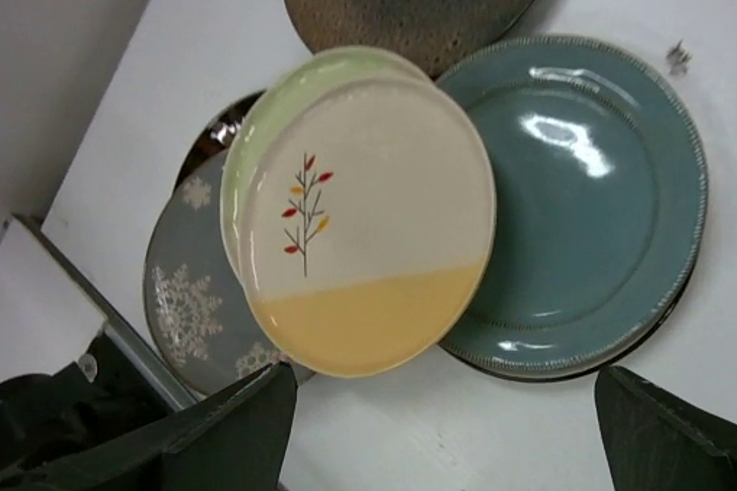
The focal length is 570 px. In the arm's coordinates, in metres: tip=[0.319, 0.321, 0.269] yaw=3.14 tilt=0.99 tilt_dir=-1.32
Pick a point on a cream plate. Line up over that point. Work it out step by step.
Cream plate: at (368, 217)
Where the gripper would land: (575, 357)
Error right in the picture ≈ -0.135 m
Error up in the picture ≈ 0.096 m
Picture right, in the arm's axes = (cos(yaw), sin(yaw)) = (cos(3.14), sin(3.14)) = (-1.000, 0.002)
Picture up, in the arm's axes = (-sin(yaw), cos(yaw)) = (-0.002, -1.000)
Move = error right × picture right + error up × picture up = -0.135 × (-1.000, 0.002) + 0.096 × (-0.002, -1.000) = (0.135, -0.096) m
New position = tip + move = (0.319, 0.321) + (0.135, -0.096) = (0.454, 0.225) m
Length of the move = √(0.135² + (-0.096)²) = 0.166 m
Lined up to begin with (within 0.02 m)? 0.166 ≥ 0.02, so no
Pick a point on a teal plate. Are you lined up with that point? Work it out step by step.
Teal plate: at (594, 145)
Where the gripper would land: (575, 357)
Error right in the picture ≈ 0.016 m
Error up in the picture ≈ 0.137 m
Picture right, in the arm's axes = (cos(yaw), sin(yaw)) = (cos(3.14), sin(3.14)) = (-1.000, 0.002)
Picture up, in the arm's axes = (-sin(yaw), cos(yaw)) = (-0.002, -1.000)
Move = error right × picture right + error up × picture up = 0.016 × (-1.000, 0.002) + 0.137 × (-0.002, -1.000) = (-0.016, -0.137) m
New position = tip + move = (0.319, 0.321) + (-0.016, -0.137) = (0.303, 0.184) m
Length of the move = √((-0.016)² + (-0.137)²) = 0.138 m
Lined up (within 0.02 m)? 0.138 ≥ 0.02, so no
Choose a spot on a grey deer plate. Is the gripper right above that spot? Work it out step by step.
Grey deer plate: at (207, 335)
Where the gripper would land: (575, 357)
Error right in the picture ≈ -0.299 m
Error up in the picture ≈ 0.017 m
Picture right, in the arm's axes = (cos(yaw), sin(yaw)) = (cos(3.14), sin(3.14)) = (-1.000, 0.002)
Picture up, in the arm's axes = (-sin(yaw), cos(yaw)) = (-0.002, -1.000)
Move = error right × picture right + error up × picture up = -0.299 × (-1.000, 0.002) + 0.017 × (-0.002, -1.000) = (0.299, -0.018) m
New position = tip + move = (0.319, 0.321) + (0.299, -0.018) = (0.618, 0.303) m
Length of the move = √(0.299² + (-0.018)²) = 0.300 m
Lined up (within 0.02 m)? 0.300 ≥ 0.02, so no
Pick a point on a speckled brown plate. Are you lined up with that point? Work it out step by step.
Speckled brown plate: at (429, 7)
Where the gripper would land: (575, 357)
Error right in the picture ≈ -0.104 m
Error up in the picture ≈ 0.265 m
Picture right, in the arm's axes = (cos(yaw), sin(yaw)) = (cos(3.14), sin(3.14)) = (-1.000, 0.002)
Picture up, in the arm's axes = (-sin(yaw), cos(yaw)) = (-0.002, -1.000)
Move = error right × picture right + error up × picture up = -0.104 × (-1.000, 0.002) + 0.265 × (-0.002, -1.000) = (0.103, -0.265) m
New position = tip + move = (0.319, 0.321) + (0.103, -0.265) = (0.422, 0.056) m
Length of the move = √(0.103² + (-0.265)²) = 0.284 m
Lined up (within 0.02 m)? 0.284 ≥ 0.02, so no
